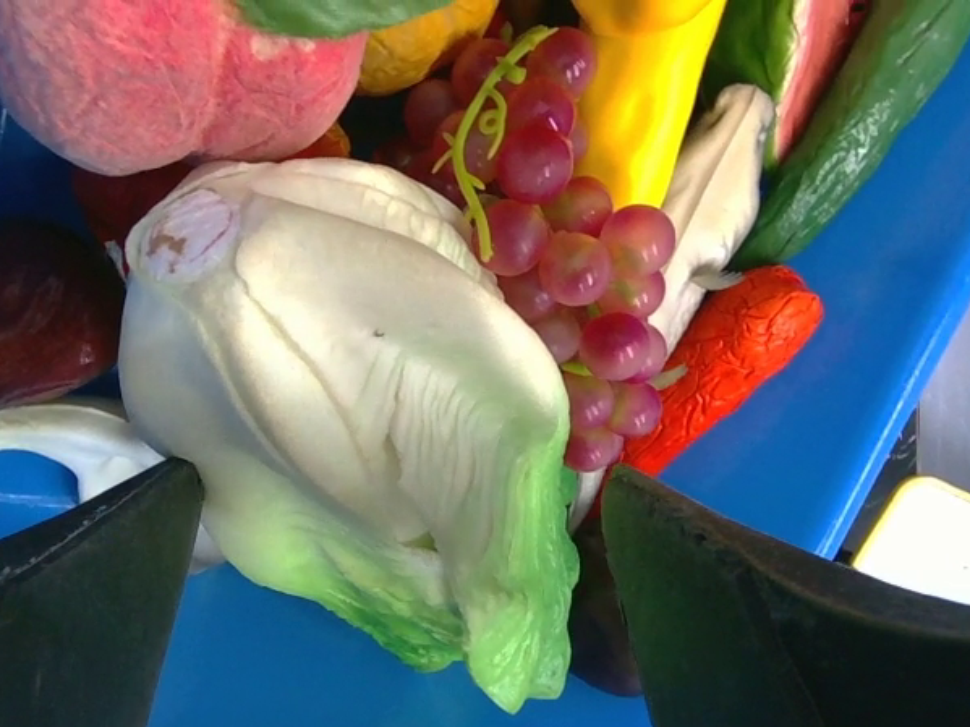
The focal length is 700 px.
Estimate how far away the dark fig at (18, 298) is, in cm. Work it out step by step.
Actual size ≈ 4.5 cm
Edge pixels: (16, 403), (21, 218)
Size in the image = sqrt((21 - 16)^2 + (403 - 218)^2) = 185 px
Distance = focal length * actual size / size in the image = 700 * 4.5 / 185 = 17.0 cm
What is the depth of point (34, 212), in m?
0.191
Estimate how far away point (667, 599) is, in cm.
11.0
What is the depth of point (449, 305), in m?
0.119
